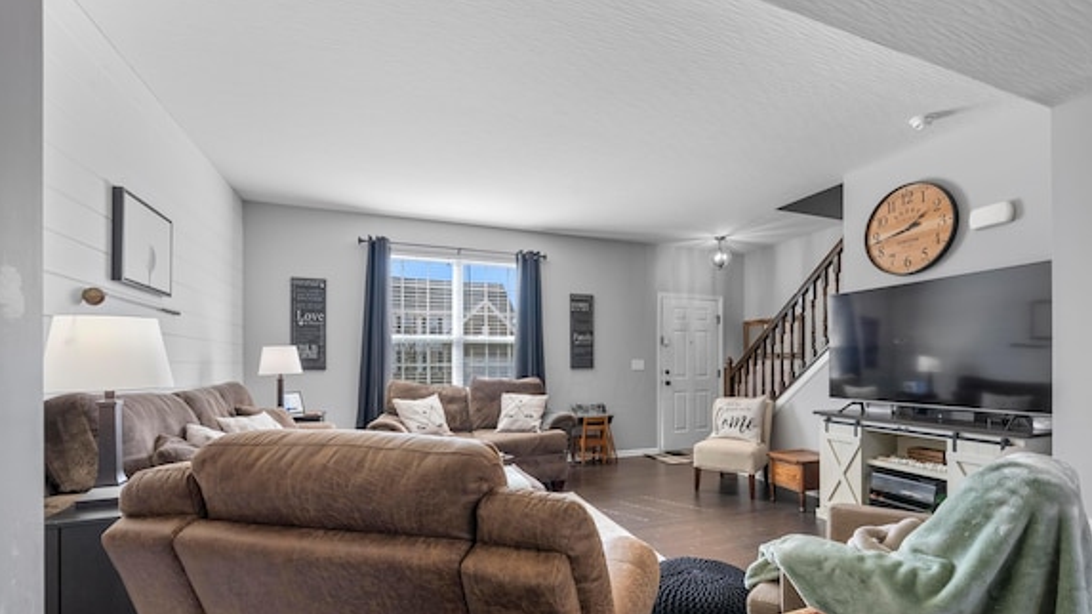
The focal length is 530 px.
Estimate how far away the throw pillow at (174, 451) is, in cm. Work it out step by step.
Endpoints: (151, 454), (197, 449)
Actual size ~ 17.2 cm
Size in pixels = sqrt((197 - 151)**2 + (454 - 449)**2) = 46 px
Distance from the camera = focal length * actual size / size in pixels = 530 * 17.2 / 46 = 198.2 cm
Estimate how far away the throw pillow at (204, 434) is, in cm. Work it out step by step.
Endpoints: (186, 425), (223, 436)
Actual size ~ 18.0 cm
Size in pixels = sqrt((223 - 186)**2 + (436 - 425)**2) = 39 px
Distance from the camera = focal length * actual size / size in pixels = 530 * 18.0 / 39 = 244.6 cm
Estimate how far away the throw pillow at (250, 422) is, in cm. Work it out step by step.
Endpoints: (218, 425), (278, 420)
Actual size ~ 35.8 cm
Size in pixels = sqrt((278 - 218)**2 + (425 - 420)**2) = 60 px
Distance from the camera = focal length * actual size / size in pixels = 530 * 35.8 / 60 = 316.2 cm
